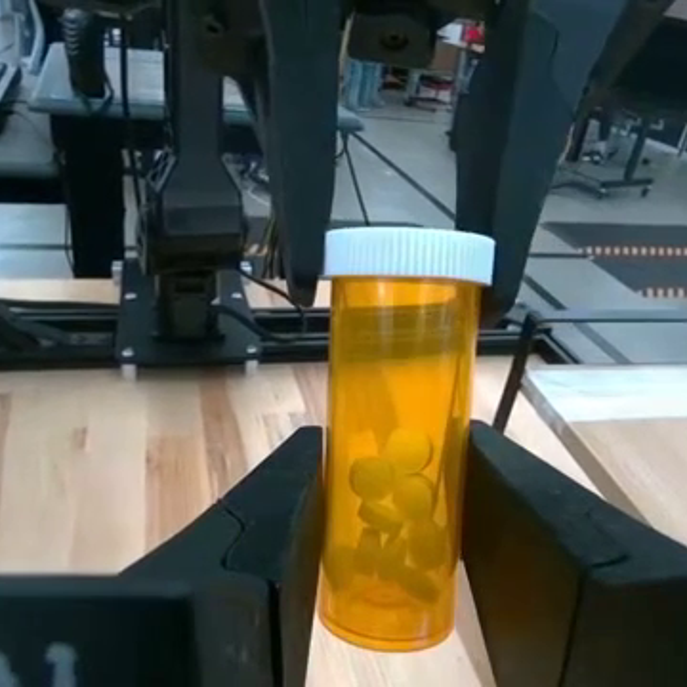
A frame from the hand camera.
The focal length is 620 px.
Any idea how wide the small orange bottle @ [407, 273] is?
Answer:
2.1 centimetres
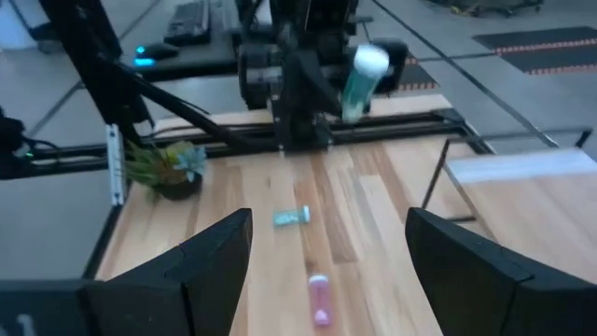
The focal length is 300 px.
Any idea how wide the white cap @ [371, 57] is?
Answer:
2.6 centimetres
